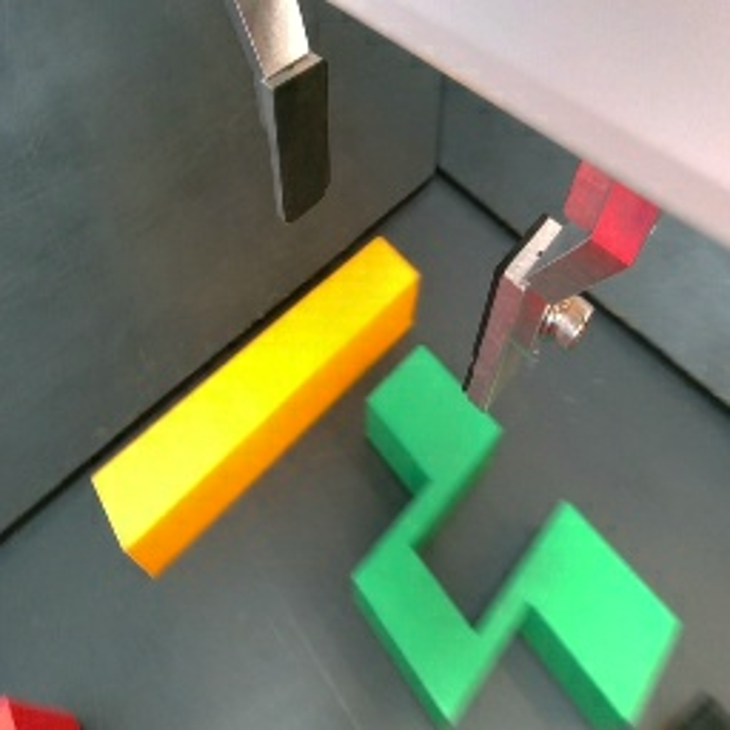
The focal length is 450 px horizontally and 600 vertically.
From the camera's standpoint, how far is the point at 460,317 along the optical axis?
1.039ft

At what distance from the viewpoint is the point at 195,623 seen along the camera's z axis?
0.227m

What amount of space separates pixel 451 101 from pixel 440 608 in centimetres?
30.4

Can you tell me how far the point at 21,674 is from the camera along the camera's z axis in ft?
0.709

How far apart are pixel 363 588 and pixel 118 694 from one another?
0.125 meters

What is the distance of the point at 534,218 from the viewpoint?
0.340m

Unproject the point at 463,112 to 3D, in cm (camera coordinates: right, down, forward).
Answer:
(8.8, -15.8, 36.6)

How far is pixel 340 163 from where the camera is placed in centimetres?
32.0

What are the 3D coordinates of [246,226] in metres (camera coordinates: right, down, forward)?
(-0.073, -0.070, 0.295)

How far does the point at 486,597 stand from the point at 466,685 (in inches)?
2.01

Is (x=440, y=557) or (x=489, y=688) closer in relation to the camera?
(x=489, y=688)

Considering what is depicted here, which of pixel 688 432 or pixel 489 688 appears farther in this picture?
pixel 688 432

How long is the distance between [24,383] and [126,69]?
0.454ft

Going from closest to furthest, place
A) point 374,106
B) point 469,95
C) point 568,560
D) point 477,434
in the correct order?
point 568,560, point 477,434, point 374,106, point 469,95

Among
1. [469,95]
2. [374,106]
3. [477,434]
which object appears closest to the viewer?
[477,434]

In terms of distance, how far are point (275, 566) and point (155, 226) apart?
164 millimetres

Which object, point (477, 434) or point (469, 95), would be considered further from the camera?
point (469, 95)

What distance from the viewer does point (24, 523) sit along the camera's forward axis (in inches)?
9.82

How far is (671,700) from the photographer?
213 mm

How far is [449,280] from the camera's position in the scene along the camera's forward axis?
1.090 ft

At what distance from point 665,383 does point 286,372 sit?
0.248 m

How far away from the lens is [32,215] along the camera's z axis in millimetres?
226

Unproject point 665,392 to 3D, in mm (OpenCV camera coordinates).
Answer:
(203, 12, 290)
